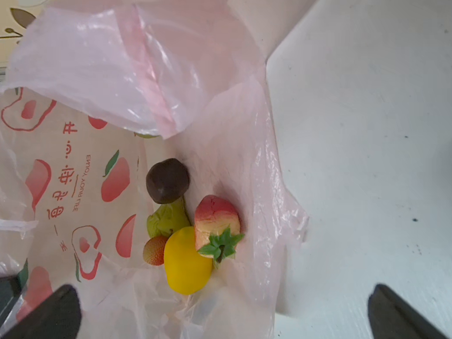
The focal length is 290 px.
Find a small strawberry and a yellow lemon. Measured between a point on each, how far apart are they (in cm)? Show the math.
Small strawberry: pixel (154, 248), depth: about 41.1 cm
Yellow lemon: pixel (189, 266), depth: about 37.6 cm
Gap across the image: about 5.4 cm
Depth gap = 41.1 - 37.6 = 3.5 cm
Distance = sqrt(gap across the image^2 + depth gap^2) = sqrt(5.4^2 + 3.5^2) = 6.4 cm
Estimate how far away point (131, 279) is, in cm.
40.0
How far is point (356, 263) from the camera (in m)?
0.177
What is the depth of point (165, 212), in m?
0.441
